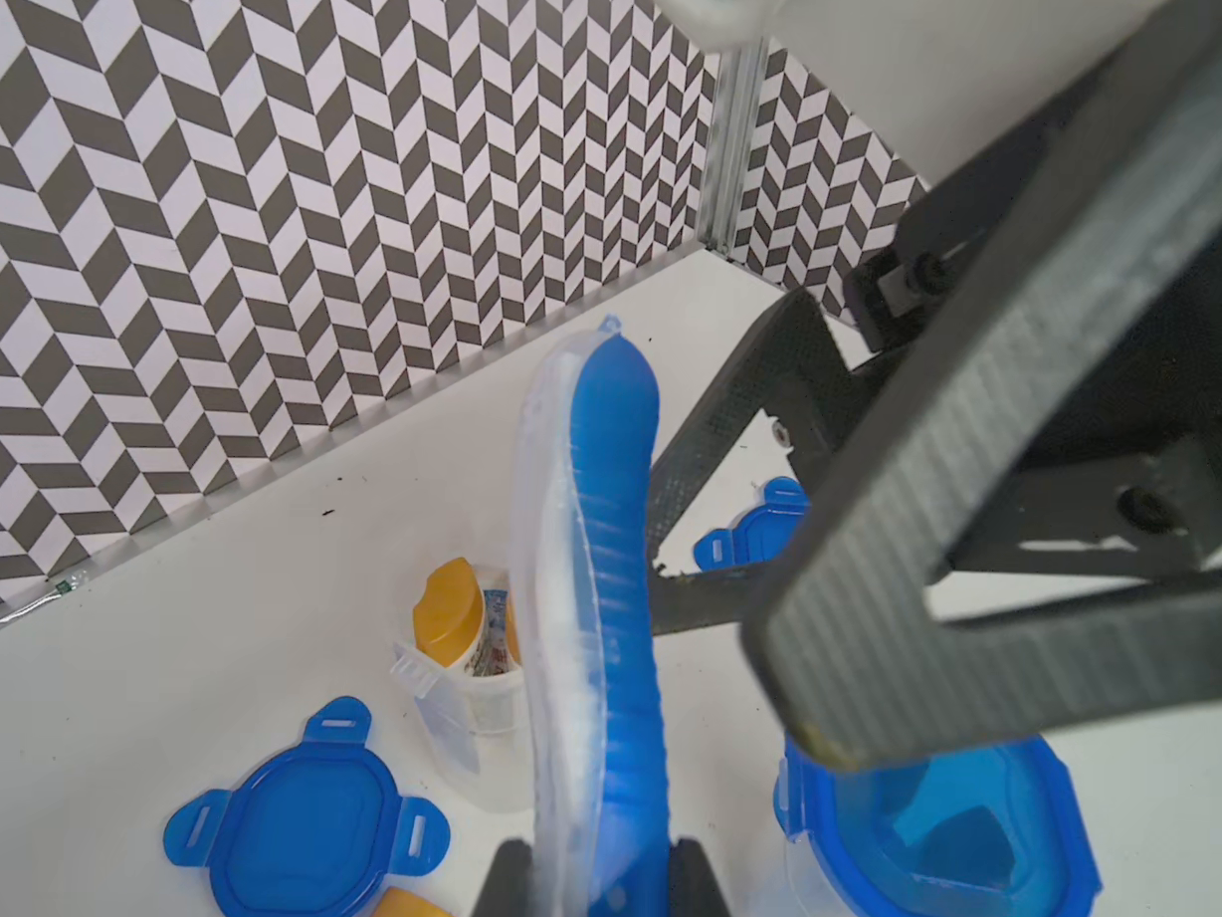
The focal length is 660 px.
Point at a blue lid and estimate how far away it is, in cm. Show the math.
Position in the image: (950, 842)
Endpoints: (823, 870), (1094, 864)
Size in pixels = √((1094 − 823)² + (870 − 864)²) = 271 px
True size ≈ 7.7 cm
Depth = focal length × true size ÷ size in pixels = 660 × 7.7 ÷ 271 = 18.8 cm
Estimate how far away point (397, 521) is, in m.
0.45
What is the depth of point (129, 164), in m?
0.36
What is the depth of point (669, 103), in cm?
62.4
